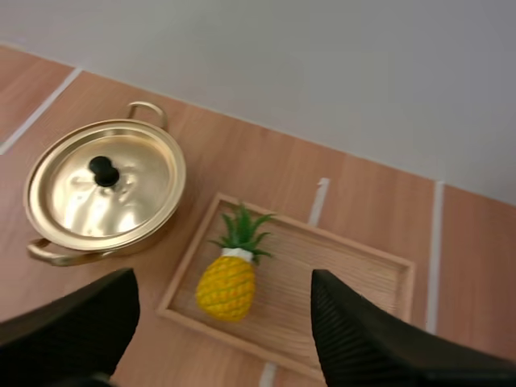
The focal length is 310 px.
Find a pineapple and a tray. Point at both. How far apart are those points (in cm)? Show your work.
Pineapple: pixel (224, 293), depth ≈ 30.2 cm
Tray: pixel (275, 332), depth ≈ 34.1 cm
Difference in the image plane ≈ 7.5 cm
Depth difference = 34.1 - 30.2 = 3.9 cm
Straight-line distance = √(difference in the image plane² + depth difference²) = √(7.5² + 3.9²) = 8.5 cm
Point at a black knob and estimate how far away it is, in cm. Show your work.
Location: (106, 173)
Opposite edges: (96, 156), (111, 186)
Span in pixels = √((111 - 96)² + (186 - 156)²) = 34 px
Actual span ≈ 3.4 cm
Depth = focal length · actual span / span in pixels = 310 · 3.4 / 34 = 31.0 cm
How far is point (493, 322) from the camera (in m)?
0.367
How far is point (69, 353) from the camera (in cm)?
7.6
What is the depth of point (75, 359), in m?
0.078
